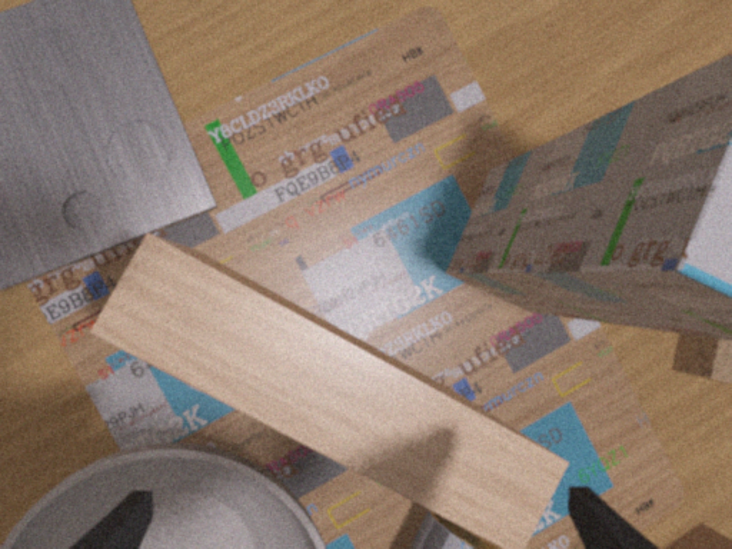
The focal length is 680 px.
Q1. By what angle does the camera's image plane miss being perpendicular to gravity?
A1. 8 deg

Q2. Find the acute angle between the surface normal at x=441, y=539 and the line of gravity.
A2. 60 deg

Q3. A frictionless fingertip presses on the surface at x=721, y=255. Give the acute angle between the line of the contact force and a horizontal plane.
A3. 90 deg

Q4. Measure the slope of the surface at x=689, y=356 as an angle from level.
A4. 90 deg

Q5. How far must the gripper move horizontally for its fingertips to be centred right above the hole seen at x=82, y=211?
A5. 15.2 cm

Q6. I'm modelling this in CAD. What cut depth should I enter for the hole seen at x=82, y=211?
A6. 0.6 cm

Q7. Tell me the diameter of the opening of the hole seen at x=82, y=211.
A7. 2.1 cm

